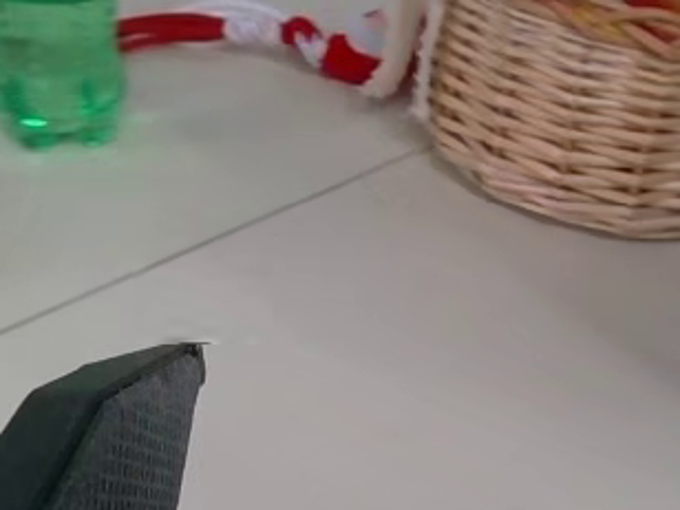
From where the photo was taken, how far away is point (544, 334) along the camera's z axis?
1.059 ft

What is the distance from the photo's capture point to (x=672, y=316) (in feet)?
1.108

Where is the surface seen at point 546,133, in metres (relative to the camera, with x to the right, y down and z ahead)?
(0.088, -0.051, 0.367)

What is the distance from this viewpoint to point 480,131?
0.385 m

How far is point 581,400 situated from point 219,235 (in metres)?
0.160

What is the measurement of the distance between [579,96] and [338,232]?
4.48 inches

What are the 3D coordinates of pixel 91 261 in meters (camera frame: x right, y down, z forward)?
(-0.094, 0.003, 0.340)

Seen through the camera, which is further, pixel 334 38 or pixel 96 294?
pixel 334 38

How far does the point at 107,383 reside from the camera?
0.082 metres

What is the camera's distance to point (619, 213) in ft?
1.225

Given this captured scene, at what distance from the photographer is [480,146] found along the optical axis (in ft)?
1.279

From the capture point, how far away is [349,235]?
1.214ft

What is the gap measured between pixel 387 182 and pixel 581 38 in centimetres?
11.3

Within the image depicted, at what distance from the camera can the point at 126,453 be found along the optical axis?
0.269ft

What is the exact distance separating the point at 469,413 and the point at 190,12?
320 mm

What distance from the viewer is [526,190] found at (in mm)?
388

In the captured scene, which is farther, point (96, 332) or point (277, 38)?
point (277, 38)

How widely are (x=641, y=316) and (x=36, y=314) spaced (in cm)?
22.6

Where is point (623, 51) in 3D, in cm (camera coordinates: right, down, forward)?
(11.1, -7.9, 33.6)

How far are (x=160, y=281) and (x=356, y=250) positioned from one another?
80mm
